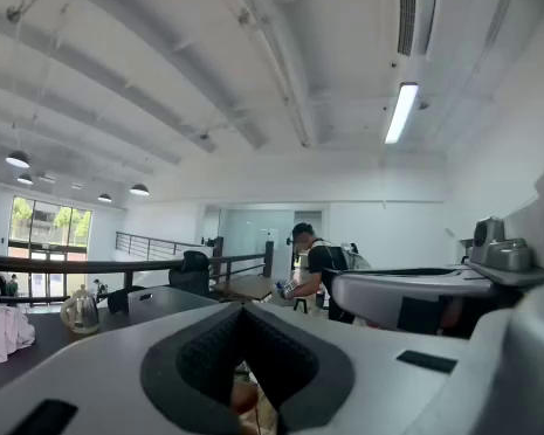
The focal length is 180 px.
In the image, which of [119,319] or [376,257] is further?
[376,257]

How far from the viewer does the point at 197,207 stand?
474.9 centimetres

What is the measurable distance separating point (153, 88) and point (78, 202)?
17.293ft

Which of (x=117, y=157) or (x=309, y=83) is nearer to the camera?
(x=309, y=83)

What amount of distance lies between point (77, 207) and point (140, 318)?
715.6 cm

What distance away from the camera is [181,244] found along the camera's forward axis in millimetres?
4663

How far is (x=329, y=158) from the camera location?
376.8 cm

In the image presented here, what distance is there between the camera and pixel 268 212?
582.1 cm

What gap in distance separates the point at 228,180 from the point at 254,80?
2579 mm

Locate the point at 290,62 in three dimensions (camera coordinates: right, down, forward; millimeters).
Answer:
(295, -1835, 1721)

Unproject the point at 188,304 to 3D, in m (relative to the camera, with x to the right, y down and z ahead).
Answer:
(-0.388, 0.428, 0.739)

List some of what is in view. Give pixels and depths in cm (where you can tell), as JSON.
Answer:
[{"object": "cloth", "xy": [2, 331]}, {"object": "basket", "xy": [155, 301], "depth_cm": 69.1}]

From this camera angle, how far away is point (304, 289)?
1632mm

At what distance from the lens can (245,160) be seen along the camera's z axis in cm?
437.0

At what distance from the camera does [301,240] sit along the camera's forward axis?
5.946ft

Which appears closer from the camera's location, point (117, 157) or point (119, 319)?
point (119, 319)

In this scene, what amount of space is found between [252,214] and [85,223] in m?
6.409

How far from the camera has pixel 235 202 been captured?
4.315 meters
